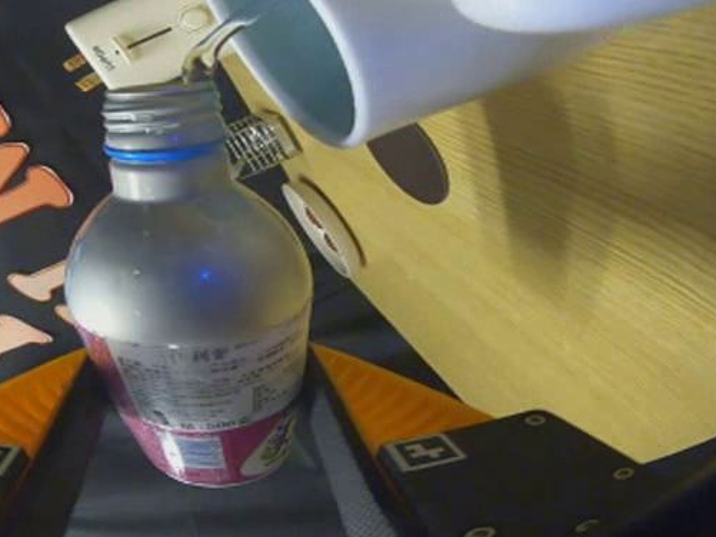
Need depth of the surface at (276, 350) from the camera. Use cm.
11.7
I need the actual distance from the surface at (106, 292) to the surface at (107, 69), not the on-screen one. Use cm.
42.7
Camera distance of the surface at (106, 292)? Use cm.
9.6
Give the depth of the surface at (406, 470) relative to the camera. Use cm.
8.5
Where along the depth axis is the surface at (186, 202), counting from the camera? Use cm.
9.9
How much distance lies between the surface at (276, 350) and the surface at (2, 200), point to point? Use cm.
92.7
